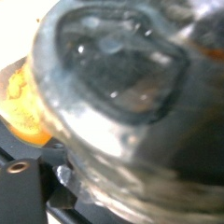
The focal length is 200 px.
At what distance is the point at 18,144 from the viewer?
152mm

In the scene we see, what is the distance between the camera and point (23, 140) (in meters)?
0.12

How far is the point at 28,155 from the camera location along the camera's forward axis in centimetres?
13.8

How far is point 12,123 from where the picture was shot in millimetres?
109
